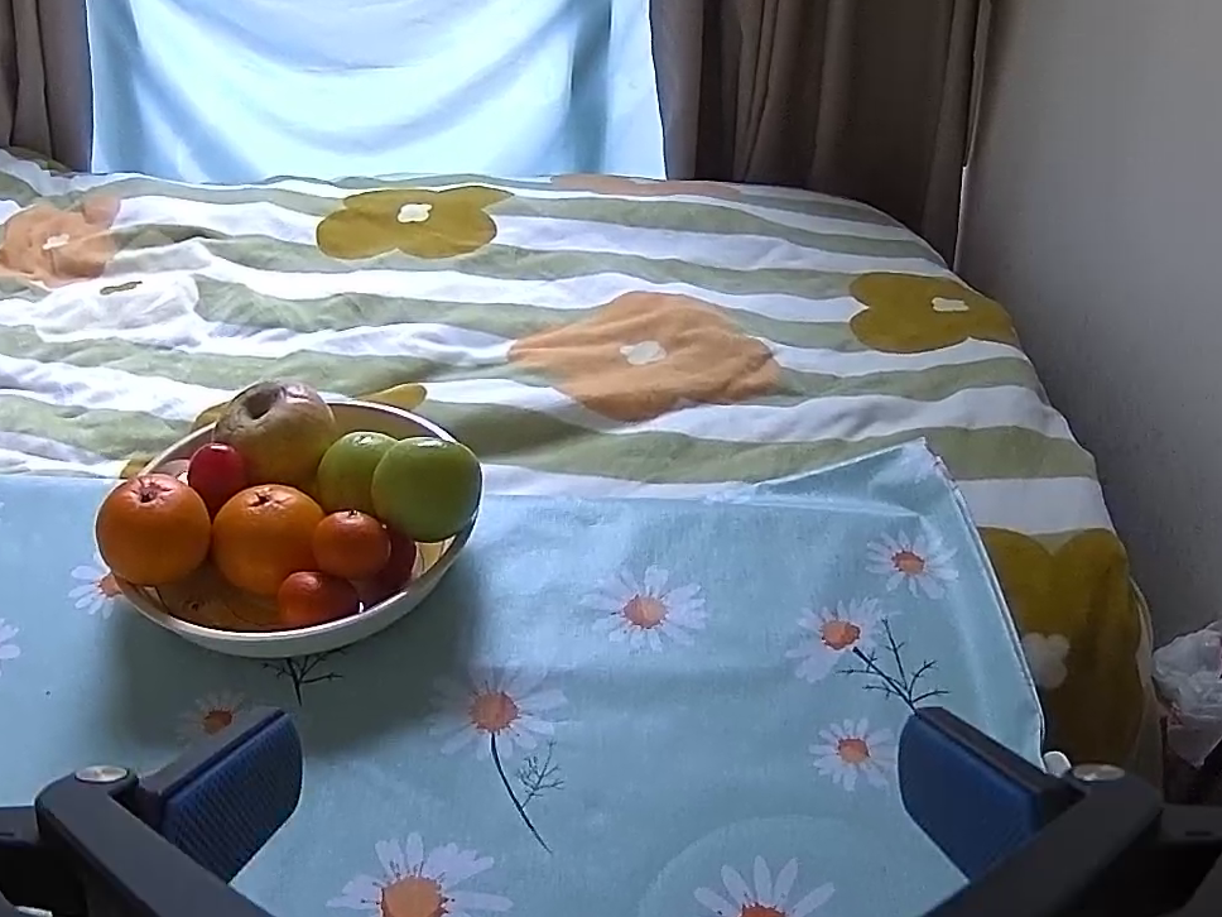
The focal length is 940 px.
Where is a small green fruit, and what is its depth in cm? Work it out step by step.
Position in the image: (428, 484)
Opposite edges: (374, 477), (479, 502)
Span in pixels = sqrt((479 - 374)^2 + (502 - 477)^2) = 108 px
Actual span: about 5.1 cm
Distance = focal length * actual span / span in pixels = 940 * 5.1 / 108 = 44.4 cm
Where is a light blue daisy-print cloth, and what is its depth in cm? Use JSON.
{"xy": [617, 752], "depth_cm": 39.5}
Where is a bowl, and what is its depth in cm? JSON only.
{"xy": [203, 609], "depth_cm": 42.4}
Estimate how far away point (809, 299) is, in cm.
114.1
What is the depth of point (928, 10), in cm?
135.0
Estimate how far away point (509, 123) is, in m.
1.65
